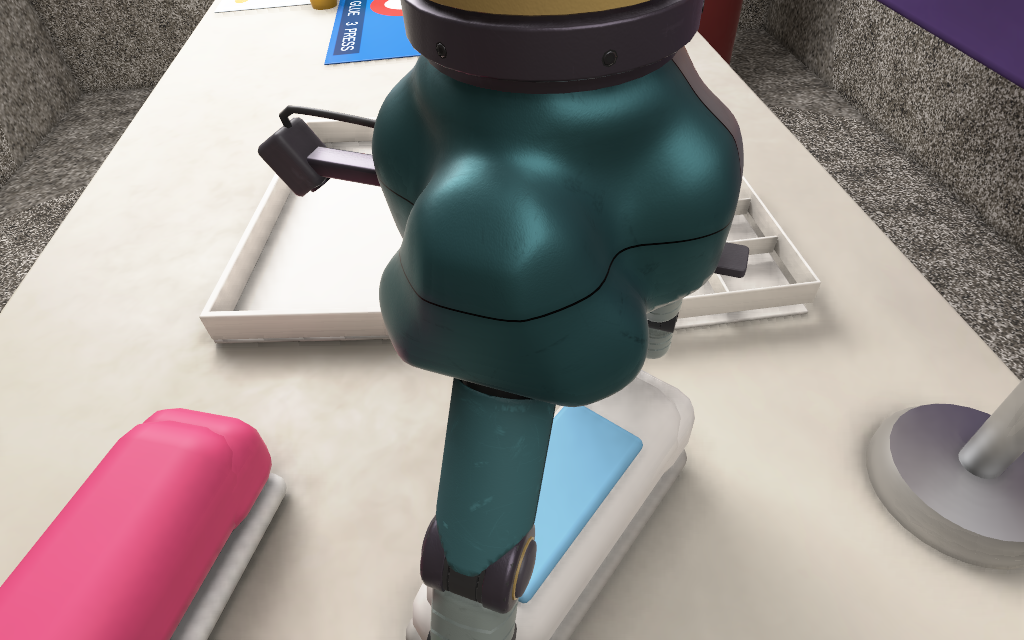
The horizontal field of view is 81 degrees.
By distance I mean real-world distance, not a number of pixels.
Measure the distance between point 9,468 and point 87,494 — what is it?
204 millimetres

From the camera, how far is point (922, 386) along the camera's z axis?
1.663ft

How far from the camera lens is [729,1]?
2204 millimetres

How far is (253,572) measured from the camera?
16.60 inches

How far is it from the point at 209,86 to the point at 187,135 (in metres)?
0.169

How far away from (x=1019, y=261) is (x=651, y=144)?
2.034 m

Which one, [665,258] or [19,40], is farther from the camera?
[19,40]

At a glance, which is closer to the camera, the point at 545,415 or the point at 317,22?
the point at 545,415

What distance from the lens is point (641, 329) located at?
180mm

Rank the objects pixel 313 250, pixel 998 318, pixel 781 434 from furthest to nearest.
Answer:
pixel 998 318, pixel 313 250, pixel 781 434

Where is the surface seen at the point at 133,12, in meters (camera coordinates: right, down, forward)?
(-1.597, -1.298, 2.540)

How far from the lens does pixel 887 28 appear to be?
2094 mm

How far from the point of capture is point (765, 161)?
0.763m

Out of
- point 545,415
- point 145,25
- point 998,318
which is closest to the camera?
point 545,415

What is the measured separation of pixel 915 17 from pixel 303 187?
1.196 metres

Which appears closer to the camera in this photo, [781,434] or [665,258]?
[665,258]

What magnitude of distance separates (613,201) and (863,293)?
0.522 meters

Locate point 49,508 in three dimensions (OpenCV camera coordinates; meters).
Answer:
(-0.357, 0.145, 0.464)

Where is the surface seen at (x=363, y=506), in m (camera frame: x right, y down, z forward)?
(-0.112, 0.140, 0.453)

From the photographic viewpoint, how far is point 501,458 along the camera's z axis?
203 millimetres

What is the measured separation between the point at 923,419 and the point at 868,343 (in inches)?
4.19

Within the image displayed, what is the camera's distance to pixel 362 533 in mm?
438

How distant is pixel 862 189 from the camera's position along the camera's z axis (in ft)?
6.368
